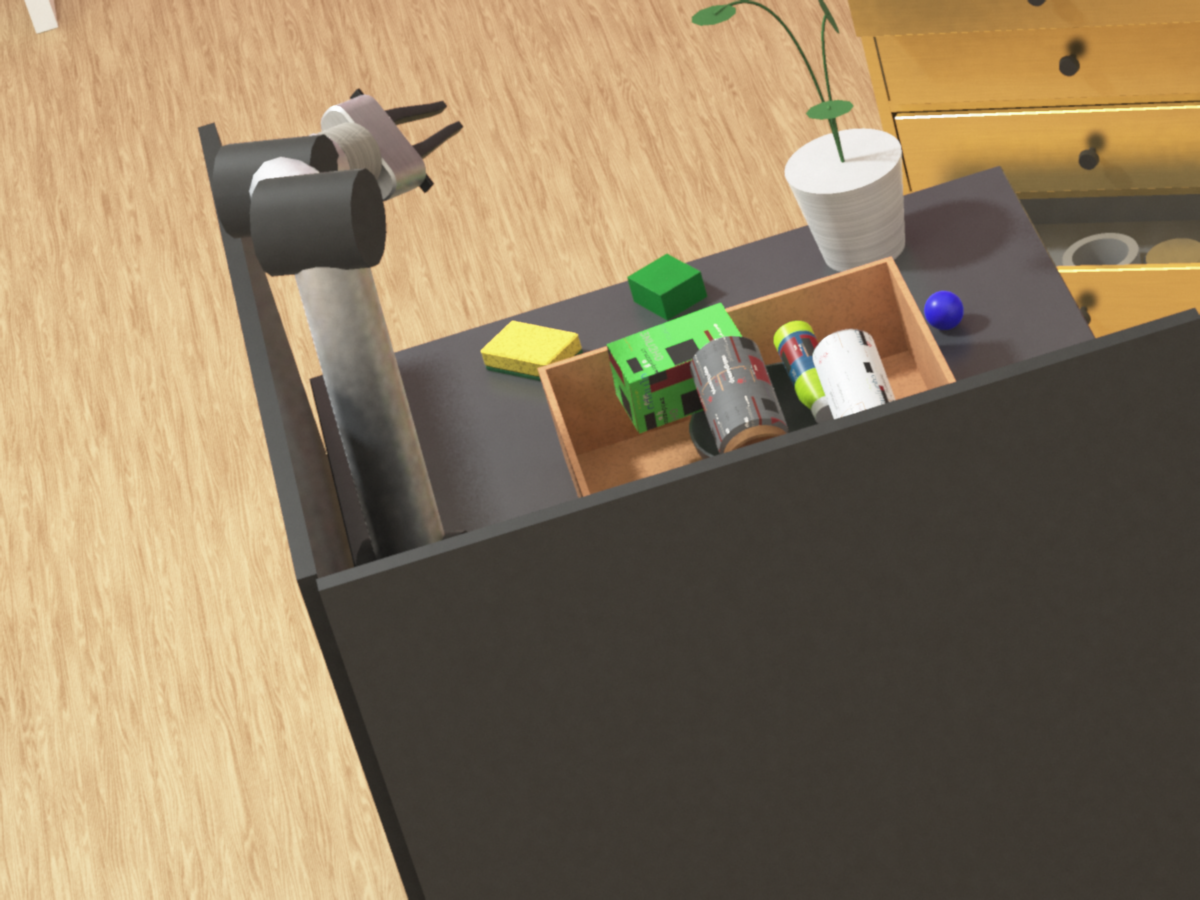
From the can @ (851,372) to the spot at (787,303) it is 0.7 feet.
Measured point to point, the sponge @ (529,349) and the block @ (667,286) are 0.6 feet apart.
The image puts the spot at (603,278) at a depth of 20.9 feet.
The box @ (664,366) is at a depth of 14.9 feet.
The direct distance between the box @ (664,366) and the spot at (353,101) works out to 1.4 feet.
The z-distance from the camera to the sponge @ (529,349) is 16.0 feet.
